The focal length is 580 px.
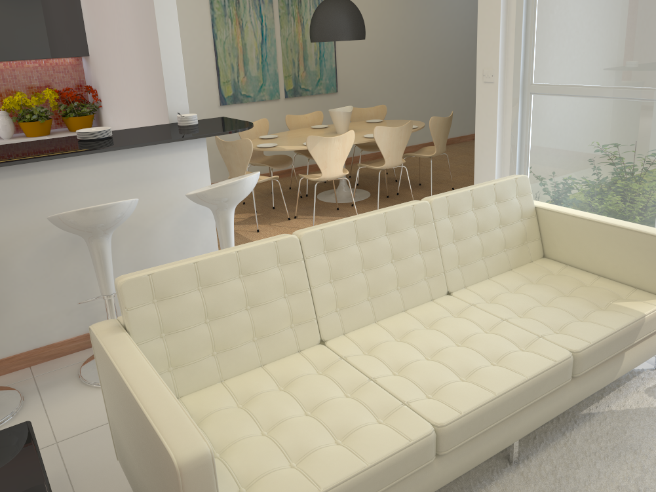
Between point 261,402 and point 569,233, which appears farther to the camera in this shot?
point 569,233

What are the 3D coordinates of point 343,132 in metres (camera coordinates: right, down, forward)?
(0.17, -1.25, 6.30)

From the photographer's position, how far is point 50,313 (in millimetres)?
3420

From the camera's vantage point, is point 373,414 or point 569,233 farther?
point 569,233

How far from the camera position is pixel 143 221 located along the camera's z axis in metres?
3.58

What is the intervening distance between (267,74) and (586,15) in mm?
3910

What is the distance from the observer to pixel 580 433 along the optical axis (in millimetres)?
2624

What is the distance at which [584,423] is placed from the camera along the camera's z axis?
106 inches

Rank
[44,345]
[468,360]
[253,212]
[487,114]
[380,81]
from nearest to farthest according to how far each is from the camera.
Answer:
[468,360], [44,345], [487,114], [253,212], [380,81]

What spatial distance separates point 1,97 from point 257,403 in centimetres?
496

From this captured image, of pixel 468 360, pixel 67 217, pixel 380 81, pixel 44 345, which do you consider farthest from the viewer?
pixel 380 81

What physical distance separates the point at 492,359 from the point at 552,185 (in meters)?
3.03

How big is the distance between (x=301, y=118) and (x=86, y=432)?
4833 millimetres

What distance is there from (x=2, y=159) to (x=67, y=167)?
12.6 inches

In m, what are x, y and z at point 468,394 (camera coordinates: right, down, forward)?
(0.53, 0.55, 2.21)

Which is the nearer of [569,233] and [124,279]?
[124,279]

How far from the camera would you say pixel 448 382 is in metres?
2.29

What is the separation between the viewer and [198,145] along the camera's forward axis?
3649 mm

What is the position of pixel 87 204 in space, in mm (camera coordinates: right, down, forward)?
(-1400, -241, 3369)

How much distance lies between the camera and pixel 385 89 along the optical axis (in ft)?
27.1

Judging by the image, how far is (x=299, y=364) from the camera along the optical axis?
245 cm

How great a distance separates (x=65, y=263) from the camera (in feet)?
11.1

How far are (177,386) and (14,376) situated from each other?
64.0 inches
